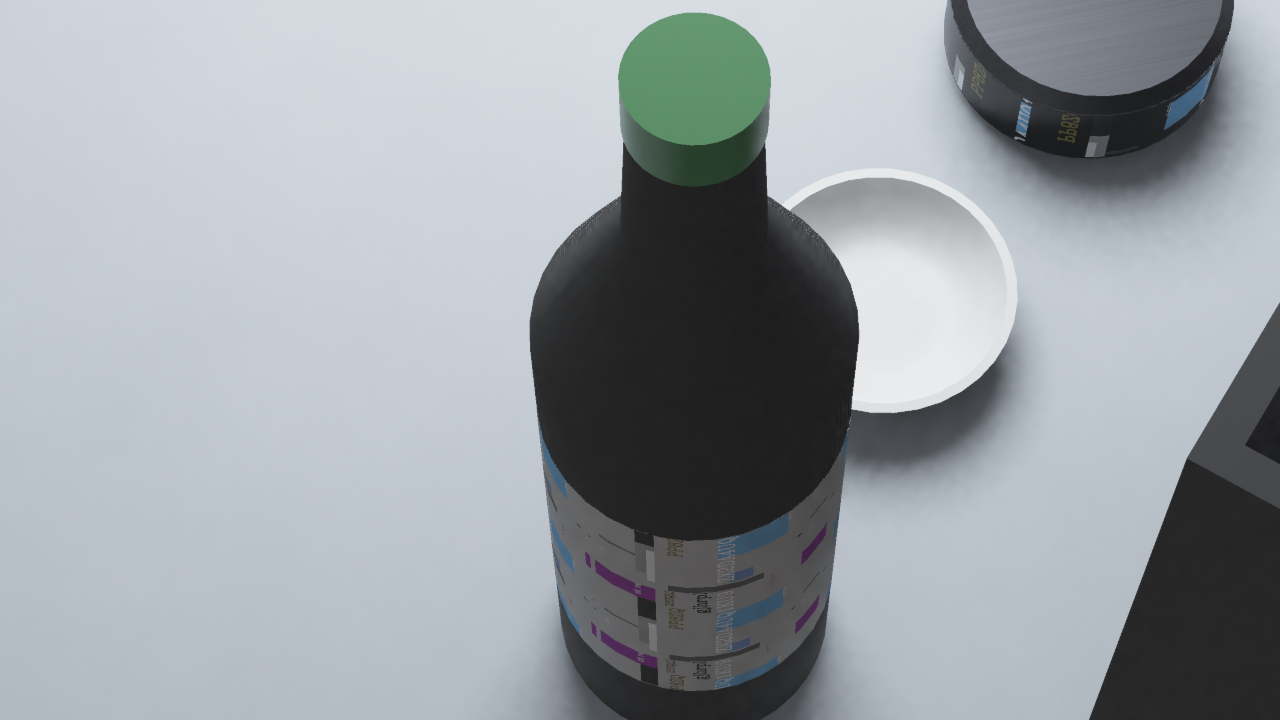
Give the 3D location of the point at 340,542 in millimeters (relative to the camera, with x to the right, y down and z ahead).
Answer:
(-86, 53, 887)

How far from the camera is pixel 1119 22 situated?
0.92 metres

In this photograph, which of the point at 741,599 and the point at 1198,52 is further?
the point at 1198,52

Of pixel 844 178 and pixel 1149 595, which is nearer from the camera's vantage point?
pixel 1149 595

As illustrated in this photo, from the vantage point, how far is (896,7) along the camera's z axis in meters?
0.96

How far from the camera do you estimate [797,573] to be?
2.534 feet

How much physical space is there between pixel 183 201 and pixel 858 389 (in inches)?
8.40

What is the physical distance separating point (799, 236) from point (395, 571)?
0.24 meters

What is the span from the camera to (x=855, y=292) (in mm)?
913

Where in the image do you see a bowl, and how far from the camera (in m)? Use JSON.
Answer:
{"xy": [914, 282], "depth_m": 0.914}

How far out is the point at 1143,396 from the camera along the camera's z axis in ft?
2.96

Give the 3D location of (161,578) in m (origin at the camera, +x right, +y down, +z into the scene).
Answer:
(-0.137, 0.063, 0.883)

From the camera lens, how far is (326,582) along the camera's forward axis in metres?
0.88

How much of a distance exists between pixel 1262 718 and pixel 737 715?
160 mm

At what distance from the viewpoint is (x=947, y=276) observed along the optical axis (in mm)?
914

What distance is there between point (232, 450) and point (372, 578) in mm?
58

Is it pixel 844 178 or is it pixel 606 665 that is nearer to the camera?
pixel 606 665

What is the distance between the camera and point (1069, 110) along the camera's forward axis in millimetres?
907
